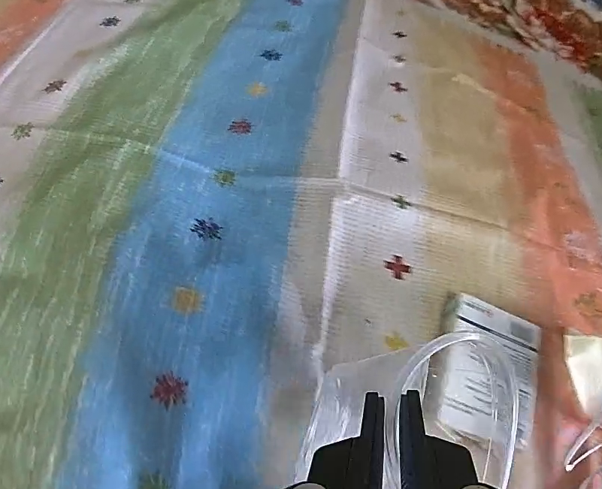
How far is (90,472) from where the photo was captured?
21.8cm

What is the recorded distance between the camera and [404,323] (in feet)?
1.020

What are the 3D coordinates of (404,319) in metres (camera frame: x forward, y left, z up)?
(0.313, -0.072, -0.052)

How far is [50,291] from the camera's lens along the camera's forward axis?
0.273 metres

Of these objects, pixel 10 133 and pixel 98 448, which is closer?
pixel 98 448

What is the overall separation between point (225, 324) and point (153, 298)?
5.1cm

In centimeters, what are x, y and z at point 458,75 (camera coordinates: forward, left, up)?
(51.2, -18.2, 21.0)

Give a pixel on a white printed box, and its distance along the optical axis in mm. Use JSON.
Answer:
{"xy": [491, 353], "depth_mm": 283}

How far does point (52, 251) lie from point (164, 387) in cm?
12.6

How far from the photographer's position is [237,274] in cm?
30.9

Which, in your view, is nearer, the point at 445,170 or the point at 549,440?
the point at 549,440

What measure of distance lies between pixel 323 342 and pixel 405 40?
0.415 metres

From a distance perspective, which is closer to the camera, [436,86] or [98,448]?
[98,448]

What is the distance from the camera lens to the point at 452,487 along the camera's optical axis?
7.1 centimetres

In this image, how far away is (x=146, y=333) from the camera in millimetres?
272

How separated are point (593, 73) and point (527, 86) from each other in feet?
0.811

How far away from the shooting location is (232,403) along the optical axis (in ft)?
0.848

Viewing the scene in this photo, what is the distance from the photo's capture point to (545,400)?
0.297 meters

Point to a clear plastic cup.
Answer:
[458, 395]
